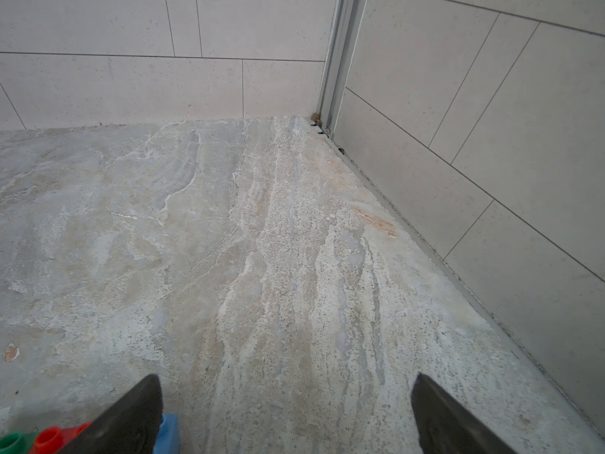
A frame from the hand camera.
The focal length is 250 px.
The range from the camera to the spot at pixel (574, 141) is 21.5 cm.
The additional distance from the camera to the spot at pixel (109, 89), beyond the spot at pixel (293, 378), is 17.3 cm.
The nearer to the camera, of the spot at pixel (482, 45) and the spot at pixel (197, 388), is the spot at pixel (197, 388).
The actual distance between the spot at pixel (197, 388) and the spot at pixel (293, 378) is close to 6.2 cm.
Looking through the camera, the spot at pixel (34, 367) is about 14.3 cm away.
